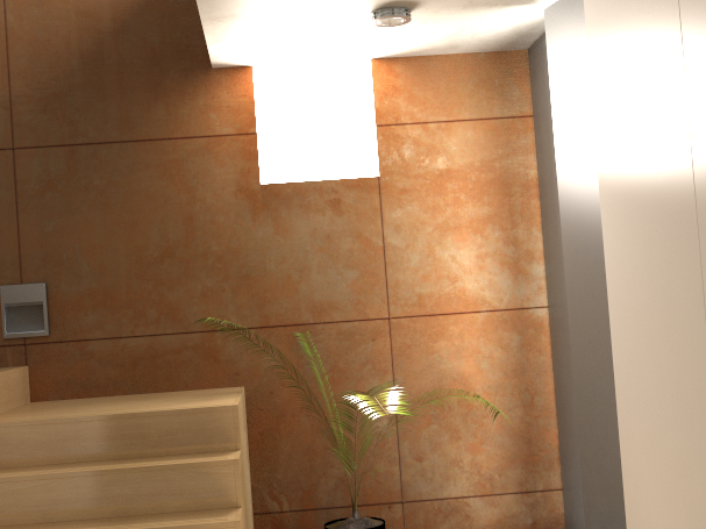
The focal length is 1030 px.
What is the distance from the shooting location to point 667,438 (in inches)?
125

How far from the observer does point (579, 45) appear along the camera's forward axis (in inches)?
164

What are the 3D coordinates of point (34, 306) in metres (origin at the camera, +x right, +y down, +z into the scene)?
(-1.59, 0.21, 5.09)

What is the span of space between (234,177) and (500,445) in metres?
1.89

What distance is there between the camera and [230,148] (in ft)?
16.9

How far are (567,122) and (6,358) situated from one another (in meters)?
2.88

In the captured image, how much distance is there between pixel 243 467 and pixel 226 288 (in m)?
1.13

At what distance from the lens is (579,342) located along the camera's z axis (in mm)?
4325

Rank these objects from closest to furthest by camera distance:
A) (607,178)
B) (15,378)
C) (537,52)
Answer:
(607,178) < (15,378) < (537,52)

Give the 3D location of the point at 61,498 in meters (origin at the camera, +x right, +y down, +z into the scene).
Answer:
(-1.08, 0.87, 3.79)

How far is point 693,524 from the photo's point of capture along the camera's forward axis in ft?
9.87

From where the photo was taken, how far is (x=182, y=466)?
12.6ft

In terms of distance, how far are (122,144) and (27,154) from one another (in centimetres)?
47

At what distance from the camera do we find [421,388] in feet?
17.0

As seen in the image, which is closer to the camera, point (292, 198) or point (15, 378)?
point (15, 378)

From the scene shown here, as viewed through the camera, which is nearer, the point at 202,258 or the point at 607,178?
the point at 607,178

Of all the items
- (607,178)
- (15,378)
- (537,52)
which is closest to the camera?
(607,178)

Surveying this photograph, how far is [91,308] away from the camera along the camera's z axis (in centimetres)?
506

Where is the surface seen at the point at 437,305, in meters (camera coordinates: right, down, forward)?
(0.42, 0.20, 5.19)

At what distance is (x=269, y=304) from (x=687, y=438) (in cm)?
255

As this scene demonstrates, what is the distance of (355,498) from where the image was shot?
15.7ft

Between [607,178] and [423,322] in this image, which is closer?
[607,178]

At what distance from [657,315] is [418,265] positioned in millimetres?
2115
